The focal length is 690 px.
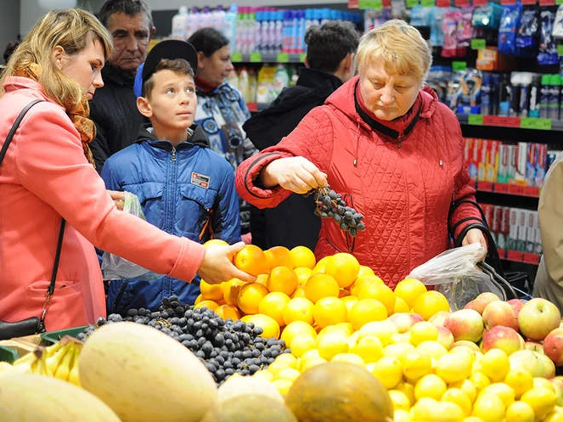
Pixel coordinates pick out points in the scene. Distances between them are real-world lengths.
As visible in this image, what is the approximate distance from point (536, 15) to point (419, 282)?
116 inches

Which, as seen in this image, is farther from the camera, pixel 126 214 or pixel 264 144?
pixel 264 144

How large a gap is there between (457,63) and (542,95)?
698mm

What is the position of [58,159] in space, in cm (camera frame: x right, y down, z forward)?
(-62, -14, 193)

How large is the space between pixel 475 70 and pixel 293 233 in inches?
78.7

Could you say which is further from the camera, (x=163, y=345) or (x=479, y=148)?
(x=479, y=148)

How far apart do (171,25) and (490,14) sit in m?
3.77

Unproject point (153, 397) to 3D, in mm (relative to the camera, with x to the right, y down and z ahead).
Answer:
(-205, 298, 1108)

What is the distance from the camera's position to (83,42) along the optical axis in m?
2.18

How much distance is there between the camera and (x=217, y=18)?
6.05 m

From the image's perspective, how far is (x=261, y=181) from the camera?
235cm

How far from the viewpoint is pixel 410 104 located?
250cm

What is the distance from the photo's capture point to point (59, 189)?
6.34 ft

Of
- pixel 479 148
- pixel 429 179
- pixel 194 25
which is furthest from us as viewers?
pixel 194 25

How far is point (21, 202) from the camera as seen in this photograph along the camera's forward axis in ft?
6.62

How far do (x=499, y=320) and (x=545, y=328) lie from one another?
0.12 metres

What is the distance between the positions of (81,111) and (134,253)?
53cm

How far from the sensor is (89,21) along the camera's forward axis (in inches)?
86.9

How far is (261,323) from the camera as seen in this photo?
1.93 metres

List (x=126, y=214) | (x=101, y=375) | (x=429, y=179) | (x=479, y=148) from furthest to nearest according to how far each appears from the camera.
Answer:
1. (x=479, y=148)
2. (x=429, y=179)
3. (x=126, y=214)
4. (x=101, y=375)

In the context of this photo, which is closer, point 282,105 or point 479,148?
point 282,105

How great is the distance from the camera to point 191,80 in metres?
2.87

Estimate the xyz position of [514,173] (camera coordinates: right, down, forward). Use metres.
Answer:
(1.58, -0.25, 4.73)
